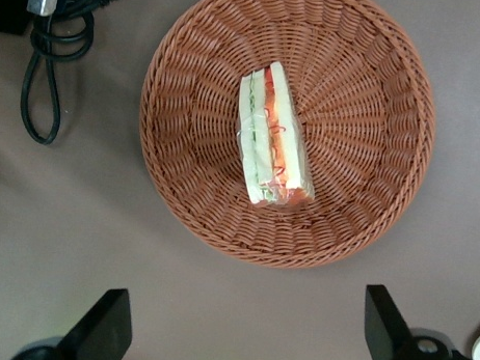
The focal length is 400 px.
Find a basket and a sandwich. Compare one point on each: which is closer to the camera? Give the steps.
Basket: pixel (380, 112), depth ≈ 42.9 cm
Sandwich: pixel (272, 137), depth ≈ 35.9 cm
Comparison: 35.9 < 42.9
Closer: sandwich
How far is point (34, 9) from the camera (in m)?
0.348
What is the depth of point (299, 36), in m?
0.418
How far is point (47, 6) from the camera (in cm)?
35.0
